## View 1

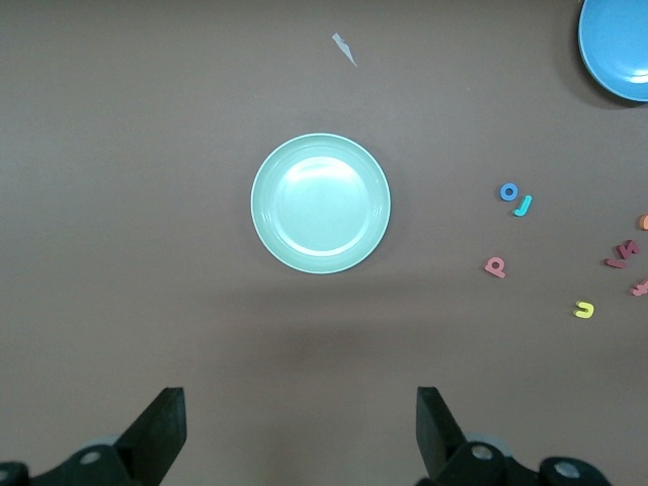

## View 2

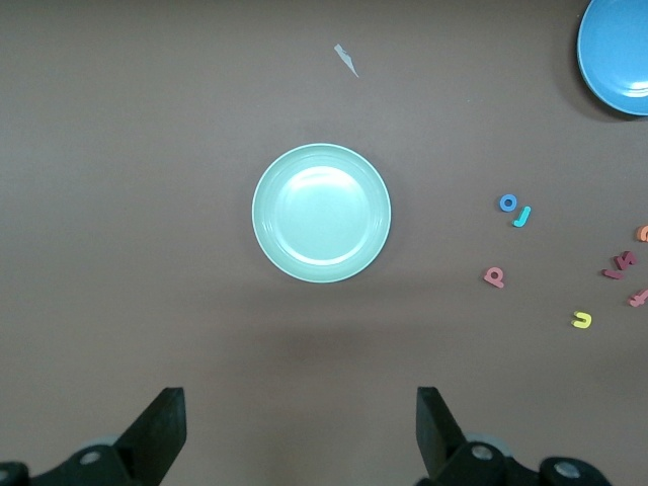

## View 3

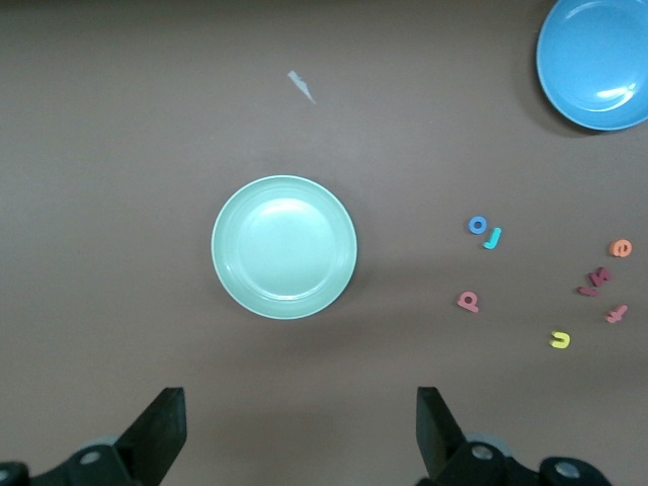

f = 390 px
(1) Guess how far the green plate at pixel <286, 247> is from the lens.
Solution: 0.553 meters.
